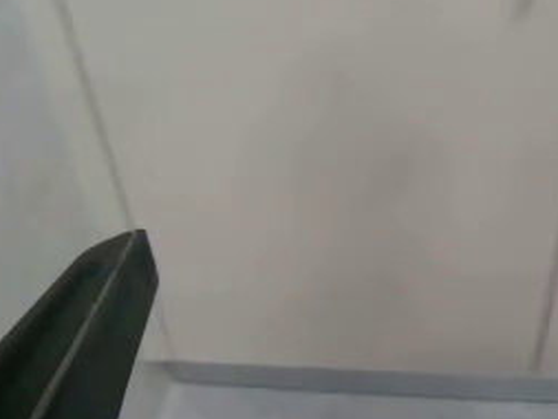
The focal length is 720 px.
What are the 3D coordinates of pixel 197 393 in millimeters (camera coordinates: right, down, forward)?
(-98, 222, 864)

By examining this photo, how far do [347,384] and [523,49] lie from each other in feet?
1.562

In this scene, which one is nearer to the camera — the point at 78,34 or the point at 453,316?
the point at 78,34

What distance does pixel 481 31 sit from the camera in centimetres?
50.0

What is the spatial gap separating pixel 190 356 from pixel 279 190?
0.804ft

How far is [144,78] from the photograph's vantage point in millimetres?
574

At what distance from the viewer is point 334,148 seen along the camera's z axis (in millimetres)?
581

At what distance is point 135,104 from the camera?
1.935ft

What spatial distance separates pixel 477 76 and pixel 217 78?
0.635 ft

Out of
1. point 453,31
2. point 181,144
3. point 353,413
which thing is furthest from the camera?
point 353,413

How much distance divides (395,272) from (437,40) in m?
0.226

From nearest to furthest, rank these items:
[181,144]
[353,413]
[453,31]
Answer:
1. [453,31]
2. [181,144]
3. [353,413]

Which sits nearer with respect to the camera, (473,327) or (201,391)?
(473,327)

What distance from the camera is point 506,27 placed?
495mm

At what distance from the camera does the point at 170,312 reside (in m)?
0.730

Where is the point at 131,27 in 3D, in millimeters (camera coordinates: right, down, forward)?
(-105, -130, 551)

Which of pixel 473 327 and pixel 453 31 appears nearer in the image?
pixel 453 31

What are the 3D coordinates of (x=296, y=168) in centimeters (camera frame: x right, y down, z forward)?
(1.5, -3.2, 59.9)

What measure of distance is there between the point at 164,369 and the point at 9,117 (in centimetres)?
37.7

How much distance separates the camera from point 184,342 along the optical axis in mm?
755

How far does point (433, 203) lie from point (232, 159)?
0.170 metres

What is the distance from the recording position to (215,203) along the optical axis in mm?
637

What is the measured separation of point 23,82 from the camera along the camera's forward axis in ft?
1.842
